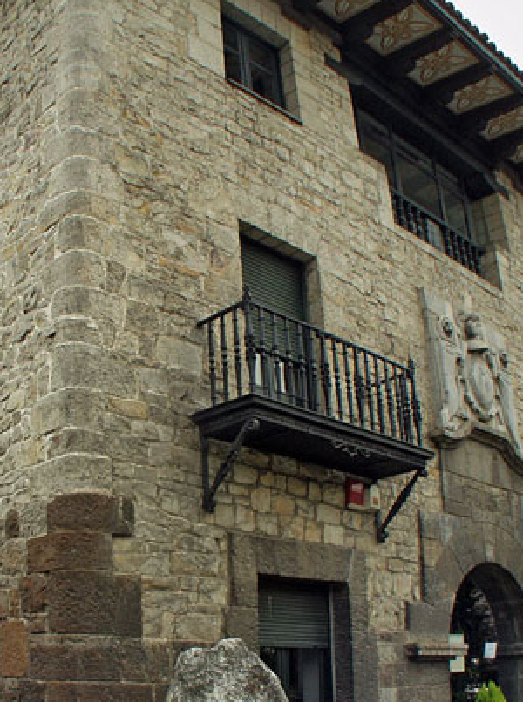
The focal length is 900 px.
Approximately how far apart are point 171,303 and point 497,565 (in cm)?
546

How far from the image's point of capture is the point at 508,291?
1234 centimetres

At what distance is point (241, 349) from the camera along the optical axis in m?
7.43

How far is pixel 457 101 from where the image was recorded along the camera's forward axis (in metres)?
11.7

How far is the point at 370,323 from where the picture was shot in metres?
9.33

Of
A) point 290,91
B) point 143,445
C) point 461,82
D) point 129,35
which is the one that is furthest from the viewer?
point 461,82

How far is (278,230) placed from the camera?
844cm

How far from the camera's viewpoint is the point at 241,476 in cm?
714

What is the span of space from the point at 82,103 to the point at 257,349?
2339 millimetres

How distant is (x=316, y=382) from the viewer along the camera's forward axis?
7928 mm

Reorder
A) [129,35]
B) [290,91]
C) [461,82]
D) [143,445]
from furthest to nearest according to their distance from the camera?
1. [461,82]
2. [290,91]
3. [129,35]
4. [143,445]

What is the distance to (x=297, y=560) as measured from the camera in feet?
24.4

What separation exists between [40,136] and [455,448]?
5.49 m

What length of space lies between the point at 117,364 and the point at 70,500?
1.07 m

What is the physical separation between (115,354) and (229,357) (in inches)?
45.5

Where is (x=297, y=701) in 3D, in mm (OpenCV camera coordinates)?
(303, 2959, 7475)

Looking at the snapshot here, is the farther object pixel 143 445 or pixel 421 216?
pixel 421 216

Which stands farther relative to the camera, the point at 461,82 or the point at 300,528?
the point at 461,82

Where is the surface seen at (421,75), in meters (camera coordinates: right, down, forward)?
(1.90, -3.29, 11.17)

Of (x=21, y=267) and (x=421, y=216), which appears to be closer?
(x=21, y=267)

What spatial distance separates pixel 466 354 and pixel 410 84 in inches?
134

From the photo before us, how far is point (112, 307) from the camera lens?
6637 mm

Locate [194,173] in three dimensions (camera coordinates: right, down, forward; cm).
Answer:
(-58, -151, 775)
